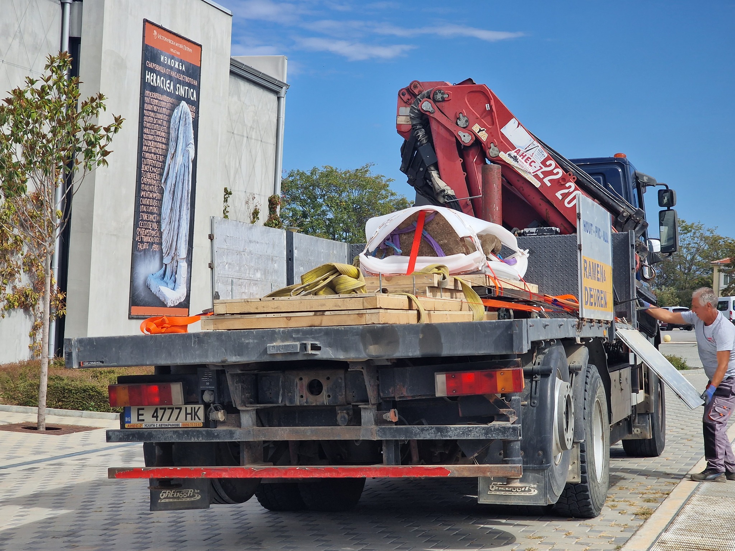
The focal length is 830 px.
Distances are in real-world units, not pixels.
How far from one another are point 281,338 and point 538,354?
148 centimetres

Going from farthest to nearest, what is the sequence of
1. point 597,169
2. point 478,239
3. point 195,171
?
point 195,171
point 597,169
point 478,239

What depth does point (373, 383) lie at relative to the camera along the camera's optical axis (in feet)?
14.7

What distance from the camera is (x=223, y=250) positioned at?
20.4 ft

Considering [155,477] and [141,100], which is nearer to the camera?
[155,477]

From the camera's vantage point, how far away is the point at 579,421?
5312mm

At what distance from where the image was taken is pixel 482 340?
4172mm

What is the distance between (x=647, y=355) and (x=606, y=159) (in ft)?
11.6

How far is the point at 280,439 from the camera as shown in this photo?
4.61 metres

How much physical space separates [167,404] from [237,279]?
163cm

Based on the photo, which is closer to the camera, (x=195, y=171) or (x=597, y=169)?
(x=597, y=169)

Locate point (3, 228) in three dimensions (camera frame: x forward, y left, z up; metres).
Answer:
(14.88, 6.54, 0.84)

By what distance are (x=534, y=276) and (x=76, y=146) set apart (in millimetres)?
7450

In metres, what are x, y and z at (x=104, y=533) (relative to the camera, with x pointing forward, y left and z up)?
(6.07, 1.93, -1.89)

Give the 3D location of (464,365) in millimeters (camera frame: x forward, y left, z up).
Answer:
(4363, -513, -475)

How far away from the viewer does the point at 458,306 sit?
16.9ft

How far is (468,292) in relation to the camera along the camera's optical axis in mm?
5270

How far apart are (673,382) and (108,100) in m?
14.1

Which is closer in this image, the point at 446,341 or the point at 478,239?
the point at 446,341

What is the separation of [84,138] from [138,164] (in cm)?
636

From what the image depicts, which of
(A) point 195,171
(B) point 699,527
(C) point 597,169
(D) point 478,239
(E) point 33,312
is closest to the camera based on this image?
(B) point 699,527

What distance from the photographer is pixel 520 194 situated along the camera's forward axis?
843 cm

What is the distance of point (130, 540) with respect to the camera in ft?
19.1
